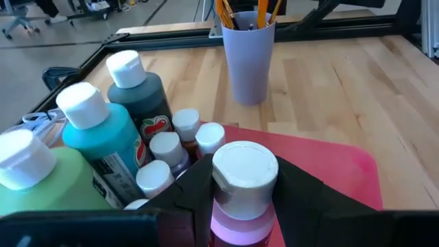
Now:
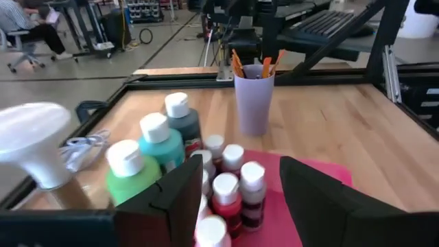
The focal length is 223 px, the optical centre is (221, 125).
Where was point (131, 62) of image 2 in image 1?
[129, 23]
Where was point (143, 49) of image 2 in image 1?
[141, 7]
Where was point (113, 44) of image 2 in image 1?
[108, 3]
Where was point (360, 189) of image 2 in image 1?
[383, 174]
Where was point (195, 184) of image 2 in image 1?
on the gripper
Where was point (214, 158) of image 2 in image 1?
[185, 141]
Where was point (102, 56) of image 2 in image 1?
[98, 18]
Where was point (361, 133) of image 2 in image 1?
[386, 99]
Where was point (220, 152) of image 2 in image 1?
[193, 134]
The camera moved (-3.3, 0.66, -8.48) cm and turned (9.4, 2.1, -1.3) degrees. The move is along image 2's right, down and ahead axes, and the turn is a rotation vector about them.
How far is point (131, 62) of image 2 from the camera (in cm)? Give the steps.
In image 1: (129, 23)
Lens distortion: small
With the camera's turn undone = (129, 23) rotated by (-9.4, -2.1, 1.3) degrees = (127, 61)
Disparity in x = 127 - 131 = -4 px, too small to triangulate
Estimated depth ≈ 362.4 cm
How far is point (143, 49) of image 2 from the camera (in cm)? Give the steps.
In image 1: (141, 7)
Lens distortion: small
With the camera's turn undone = (141, 7) rotated by (-9.4, -2.1, 1.3) degrees = (140, 48)
Disparity in x = 140 - 143 = -3 px, too small to triangulate
Estimated depth ≈ 422.9 cm
